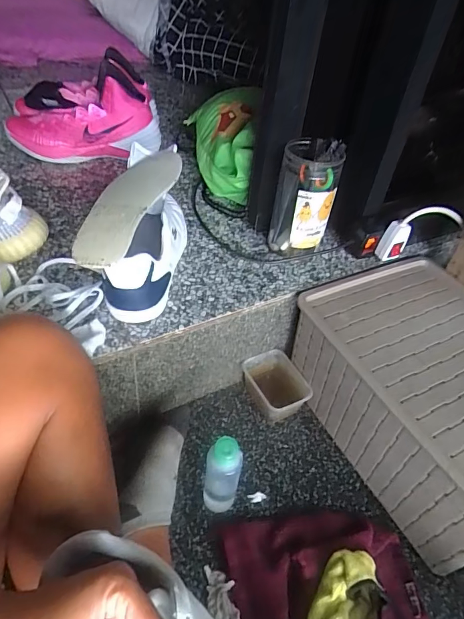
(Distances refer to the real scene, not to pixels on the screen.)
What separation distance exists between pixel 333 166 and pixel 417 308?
25.1 cm

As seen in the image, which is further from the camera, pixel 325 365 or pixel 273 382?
pixel 273 382

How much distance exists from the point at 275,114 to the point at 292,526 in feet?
1.875

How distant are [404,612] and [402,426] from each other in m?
0.220

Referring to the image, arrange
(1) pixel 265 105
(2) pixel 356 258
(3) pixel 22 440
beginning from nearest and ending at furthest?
(3) pixel 22 440
(1) pixel 265 105
(2) pixel 356 258

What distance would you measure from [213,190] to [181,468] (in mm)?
490

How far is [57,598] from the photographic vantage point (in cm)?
27.1

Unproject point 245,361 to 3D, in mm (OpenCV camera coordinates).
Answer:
(22, 86, 702)

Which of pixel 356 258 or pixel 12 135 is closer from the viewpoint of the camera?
pixel 356 258

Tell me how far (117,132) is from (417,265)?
2.032 ft

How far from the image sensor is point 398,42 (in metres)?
0.551

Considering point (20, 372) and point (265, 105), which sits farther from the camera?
point (265, 105)

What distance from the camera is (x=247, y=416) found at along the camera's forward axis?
0.690 meters

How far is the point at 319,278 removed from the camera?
68.2cm

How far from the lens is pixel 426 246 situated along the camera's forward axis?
0.784 m

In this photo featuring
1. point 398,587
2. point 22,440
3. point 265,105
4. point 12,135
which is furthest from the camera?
point 12,135

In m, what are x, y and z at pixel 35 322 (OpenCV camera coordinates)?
(-0.195, 0.013, 0.426)

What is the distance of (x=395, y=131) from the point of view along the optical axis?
63.3 cm

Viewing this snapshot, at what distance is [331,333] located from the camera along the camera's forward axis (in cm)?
60.5

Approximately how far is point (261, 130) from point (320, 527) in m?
0.579

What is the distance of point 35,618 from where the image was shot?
0.261 meters

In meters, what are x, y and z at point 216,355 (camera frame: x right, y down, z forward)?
(-0.024, 0.071, 0.654)

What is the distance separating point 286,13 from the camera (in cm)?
51.2
